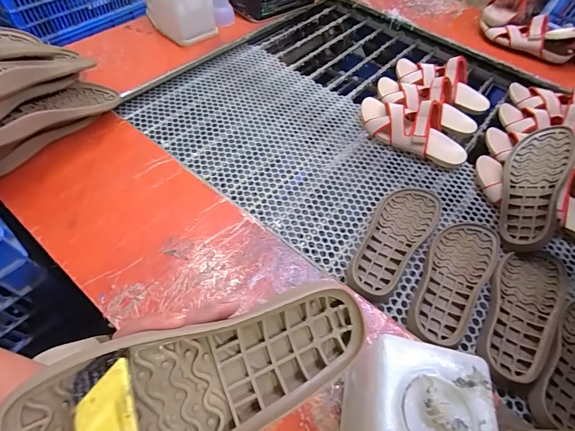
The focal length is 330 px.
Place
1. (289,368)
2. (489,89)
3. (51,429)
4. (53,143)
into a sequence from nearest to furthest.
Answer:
(51,429), (289,368), (53,143), (489,89)

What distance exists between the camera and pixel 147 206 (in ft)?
1.659

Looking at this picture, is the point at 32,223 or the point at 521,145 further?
the point at 521,145

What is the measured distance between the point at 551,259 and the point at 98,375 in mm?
659

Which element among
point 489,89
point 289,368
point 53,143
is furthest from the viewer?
point 489,89

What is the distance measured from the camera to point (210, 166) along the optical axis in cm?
63.0

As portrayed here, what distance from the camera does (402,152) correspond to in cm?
67.7

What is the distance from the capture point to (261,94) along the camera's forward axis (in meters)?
0.773

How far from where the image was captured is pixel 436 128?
68.0 cm

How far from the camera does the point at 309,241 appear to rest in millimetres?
544

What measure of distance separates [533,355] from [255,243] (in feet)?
1.362

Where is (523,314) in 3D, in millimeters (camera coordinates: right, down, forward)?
(350, 148, 485)

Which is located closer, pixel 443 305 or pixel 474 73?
pixel 443 305

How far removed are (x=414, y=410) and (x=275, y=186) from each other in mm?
421

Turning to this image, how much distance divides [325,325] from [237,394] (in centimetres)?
8.8

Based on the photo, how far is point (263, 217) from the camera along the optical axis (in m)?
0.566

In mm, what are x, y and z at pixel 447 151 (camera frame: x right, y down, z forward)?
(321, -129, 656)

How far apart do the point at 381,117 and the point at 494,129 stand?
0.254 meters

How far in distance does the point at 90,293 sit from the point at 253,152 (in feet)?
1.237

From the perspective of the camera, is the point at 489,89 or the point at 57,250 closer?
the point at 57,250

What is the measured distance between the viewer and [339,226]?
22.37 inches

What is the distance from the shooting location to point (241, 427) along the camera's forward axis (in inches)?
9.13

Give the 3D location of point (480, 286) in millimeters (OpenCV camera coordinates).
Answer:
(297, 109, 504)
